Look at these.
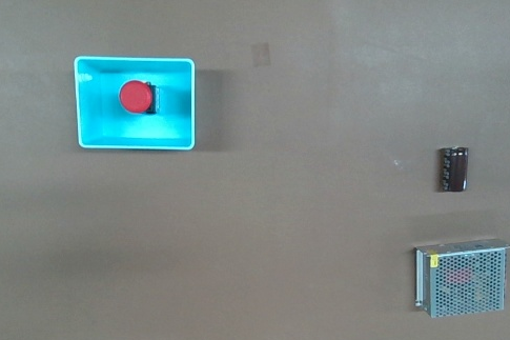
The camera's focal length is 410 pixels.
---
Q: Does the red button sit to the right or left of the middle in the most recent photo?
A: left
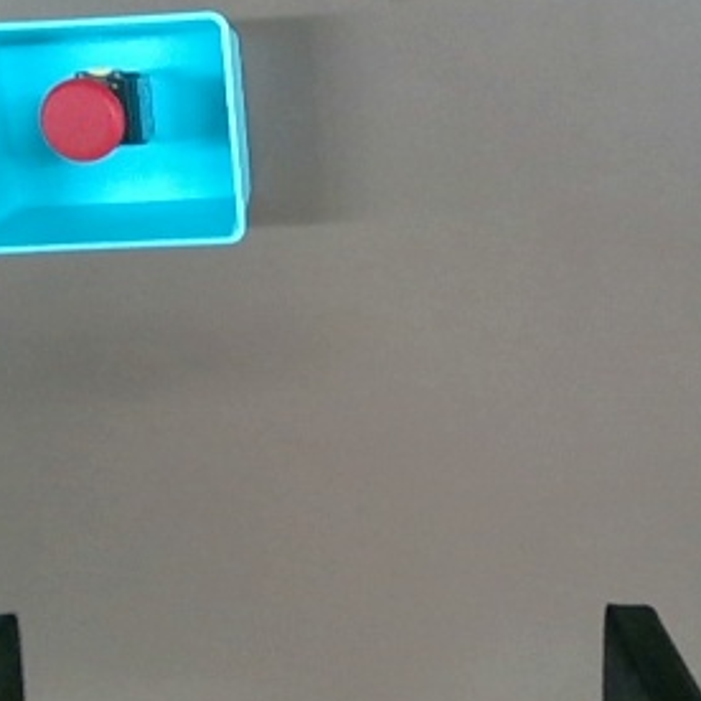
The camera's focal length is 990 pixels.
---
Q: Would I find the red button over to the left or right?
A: left
